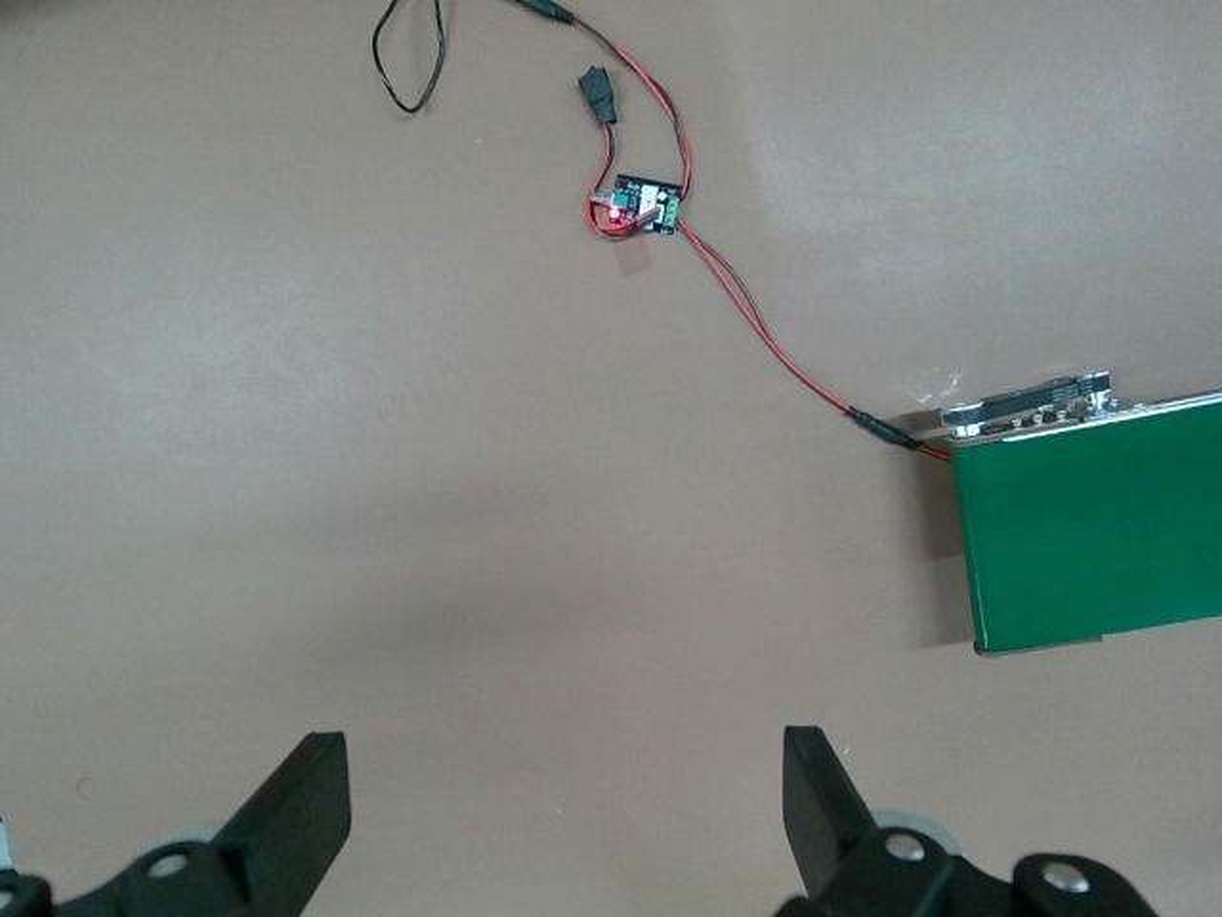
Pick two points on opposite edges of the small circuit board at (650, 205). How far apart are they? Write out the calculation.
Physical size: about 4.9 cm
Edges: (612, 198), (678, 211)
Size in pixels = sqrt((678 - 612)^2 + (211 - 198)^2) = 67 px
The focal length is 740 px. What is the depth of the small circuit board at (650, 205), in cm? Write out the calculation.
Distance from the camera = focal length * physical size / size in pixels = 740 * 4.9 / 67 = 54.1 cm
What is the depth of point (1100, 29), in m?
0.505
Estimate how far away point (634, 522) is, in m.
0.590
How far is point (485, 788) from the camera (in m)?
0.642
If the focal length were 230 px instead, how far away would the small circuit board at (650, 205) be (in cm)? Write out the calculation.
Distance from the camera = focal length * physical size / size in pixels = 230 * 4.9 / 67 = 16.8 cm
